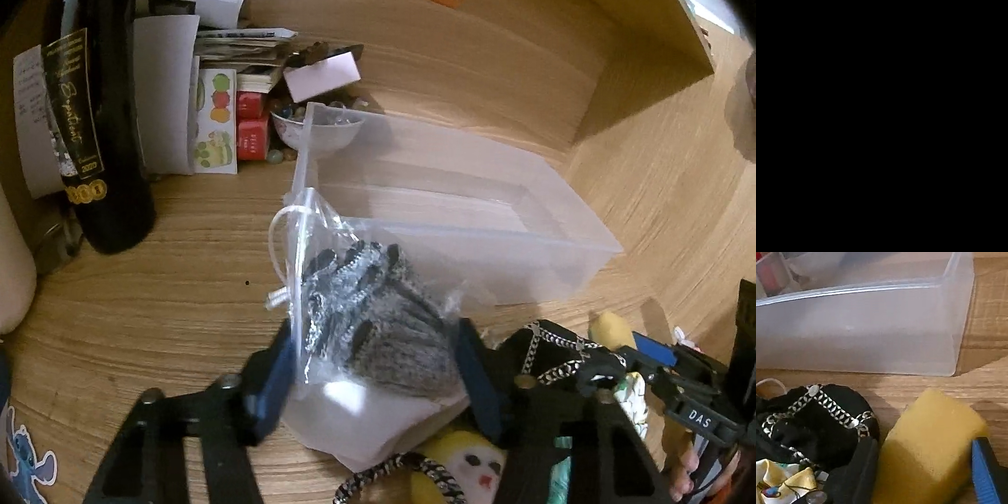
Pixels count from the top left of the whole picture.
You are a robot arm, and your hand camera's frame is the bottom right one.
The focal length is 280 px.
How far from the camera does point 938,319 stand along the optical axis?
153 mm

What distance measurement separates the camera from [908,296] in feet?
0.480

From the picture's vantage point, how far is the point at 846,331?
0.184 meters

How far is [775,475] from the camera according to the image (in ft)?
0.343

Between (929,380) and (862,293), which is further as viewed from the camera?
(929,380)

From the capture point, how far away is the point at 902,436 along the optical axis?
0.387 ft

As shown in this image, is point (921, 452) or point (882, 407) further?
point (882, 407)

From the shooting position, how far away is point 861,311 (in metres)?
0.166

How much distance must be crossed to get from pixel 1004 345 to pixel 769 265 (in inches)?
11.57

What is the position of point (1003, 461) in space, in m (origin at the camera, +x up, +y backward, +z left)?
(-0.042, -0.127, -0.060)

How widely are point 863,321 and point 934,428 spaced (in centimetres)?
8.6

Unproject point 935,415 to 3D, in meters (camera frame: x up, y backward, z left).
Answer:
(-0.017, -0.120, -0.023)

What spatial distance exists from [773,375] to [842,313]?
4.46 inches

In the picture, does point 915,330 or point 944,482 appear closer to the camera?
point 944,482

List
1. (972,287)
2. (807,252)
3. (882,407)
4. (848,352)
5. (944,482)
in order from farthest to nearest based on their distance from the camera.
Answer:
(807,252) > (972,287) > (848,352) > (882,407) > (944,482)

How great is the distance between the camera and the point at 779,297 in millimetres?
182

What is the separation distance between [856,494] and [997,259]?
1.048 feet

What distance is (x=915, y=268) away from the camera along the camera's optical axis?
294mm

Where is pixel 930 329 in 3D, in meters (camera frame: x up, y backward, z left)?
(0.029, -0.161, -0.028)

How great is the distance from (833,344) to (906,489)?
0.409 feet

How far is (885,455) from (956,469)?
1.19 inches

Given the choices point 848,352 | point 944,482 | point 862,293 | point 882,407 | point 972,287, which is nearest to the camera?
point 944,482

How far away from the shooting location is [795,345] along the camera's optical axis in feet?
0.710
